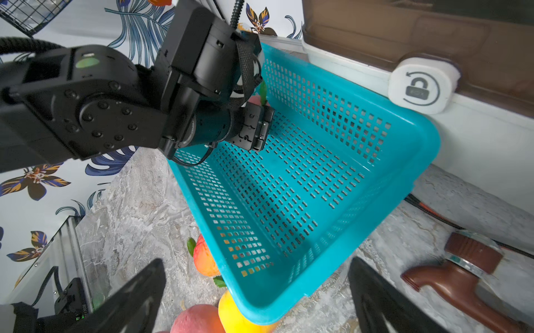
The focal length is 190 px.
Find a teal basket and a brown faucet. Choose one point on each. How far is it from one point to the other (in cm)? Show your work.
Teal basket: pixel (288, 205), depth ≈ 31.5 cm
Brown faucet: pixel (473, 257), depth ≈ 18.6 cm
Offset in the image plane ≈ 16.6 cm
Depth offset = 31.5 - 18.6 = 12.9 cm
Straight-line distance = √(offset in the image plane² + depth offset²) = √(16.6² + 12.9²) = 21.0 cm
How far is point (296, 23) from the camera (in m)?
0.47
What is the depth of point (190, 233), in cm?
37.4
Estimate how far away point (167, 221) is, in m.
0.41
